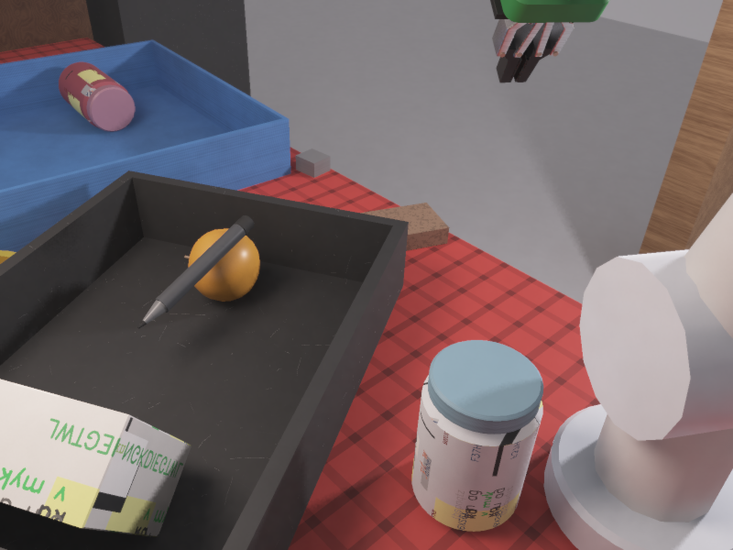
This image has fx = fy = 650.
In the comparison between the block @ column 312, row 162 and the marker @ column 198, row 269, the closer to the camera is the marker.
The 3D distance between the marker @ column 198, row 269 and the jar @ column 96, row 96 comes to 46.8 cm.
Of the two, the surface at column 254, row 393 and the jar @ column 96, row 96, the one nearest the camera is the surface at column 254, row 393.
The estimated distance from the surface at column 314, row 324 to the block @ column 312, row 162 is 30.0 cm.
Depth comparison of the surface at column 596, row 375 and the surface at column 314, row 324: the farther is the surface at column 314, row 324.
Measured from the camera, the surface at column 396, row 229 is 59.8 cm away.
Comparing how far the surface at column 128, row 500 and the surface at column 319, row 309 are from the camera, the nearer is the surface at column 128, row 500.
